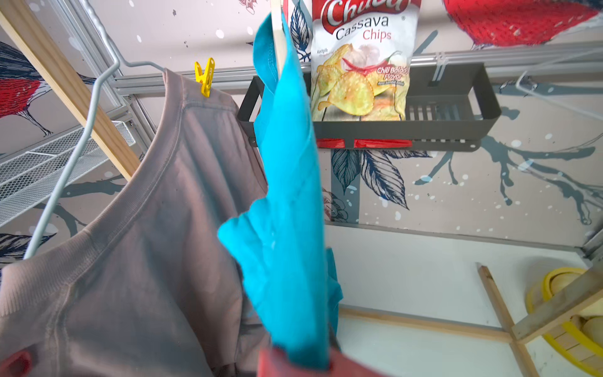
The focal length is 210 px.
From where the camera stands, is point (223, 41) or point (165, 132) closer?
point (165, 132)

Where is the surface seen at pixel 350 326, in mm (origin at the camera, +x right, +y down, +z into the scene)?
(102, 280, 453)

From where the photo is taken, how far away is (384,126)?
1.043 ft

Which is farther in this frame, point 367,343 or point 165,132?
point 367,343

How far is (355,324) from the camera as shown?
1.489 feet

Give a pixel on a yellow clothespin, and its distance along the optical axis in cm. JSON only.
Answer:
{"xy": [205, 76], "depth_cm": 29.1}

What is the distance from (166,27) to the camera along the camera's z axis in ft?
1.518

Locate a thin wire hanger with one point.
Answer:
(92, 114)

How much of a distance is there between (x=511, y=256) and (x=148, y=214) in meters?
0.761

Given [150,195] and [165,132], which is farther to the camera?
[165,132]

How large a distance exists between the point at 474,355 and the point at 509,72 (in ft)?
1.543

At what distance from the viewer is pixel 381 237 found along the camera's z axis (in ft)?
1.999

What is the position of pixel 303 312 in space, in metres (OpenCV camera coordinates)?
(0.000, 0.042, 0.076)

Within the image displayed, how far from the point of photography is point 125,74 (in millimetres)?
540

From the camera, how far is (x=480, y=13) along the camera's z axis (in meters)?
0.351

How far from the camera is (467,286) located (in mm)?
487

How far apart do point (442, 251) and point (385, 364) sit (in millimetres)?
303

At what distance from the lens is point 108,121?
9.90 inches

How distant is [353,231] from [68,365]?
58.2cm
